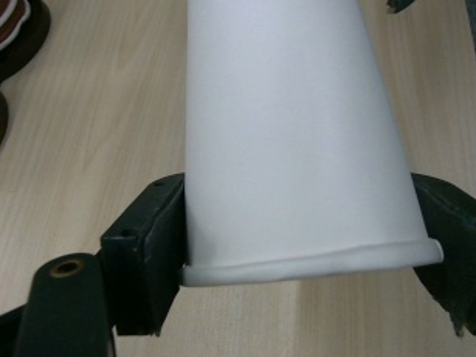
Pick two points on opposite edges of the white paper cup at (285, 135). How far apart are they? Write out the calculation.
Real span ≈ 5.0 cm
Endpoints: (188, 135), (397, 135)
Span in the image = 397 - 188 = 209 px
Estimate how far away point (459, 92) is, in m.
0.204
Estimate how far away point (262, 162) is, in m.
0.070
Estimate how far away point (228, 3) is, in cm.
8.2
